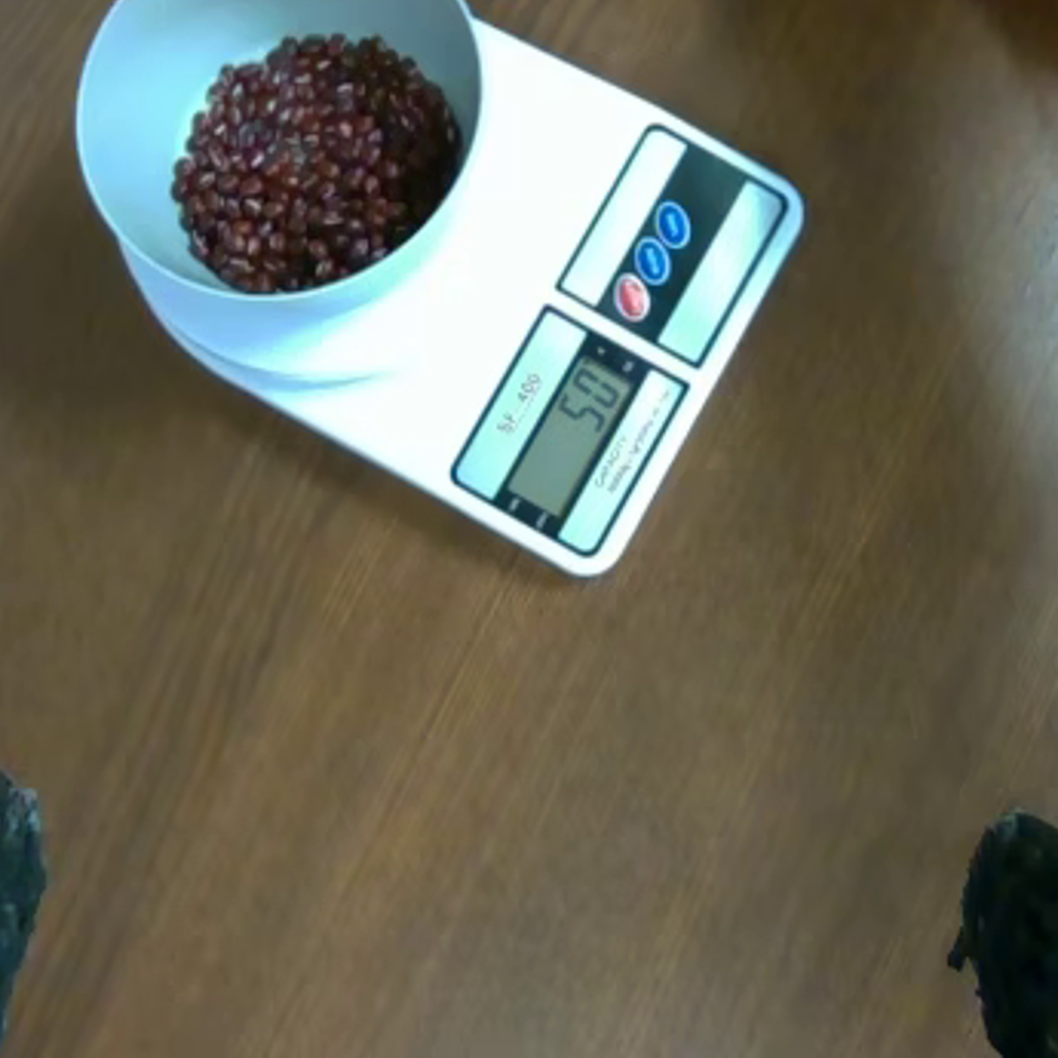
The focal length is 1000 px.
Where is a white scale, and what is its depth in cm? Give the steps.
Position in the image: (596, 277)
Endpoints: (380, 463), (596, 81)
Size in the image = √((596 − 380)² + (463 − 81)²) = 439 px
Actual size ≈ 15.2 cm
Depth = focal length × actual size ÷ size in the image = 1000 × 15.2 ÷ 439 = 34.6 cm
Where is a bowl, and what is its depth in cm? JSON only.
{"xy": [207, 10], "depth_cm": 31.1}
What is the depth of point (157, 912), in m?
0.340
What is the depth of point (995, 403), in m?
0.342
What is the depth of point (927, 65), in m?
0.360
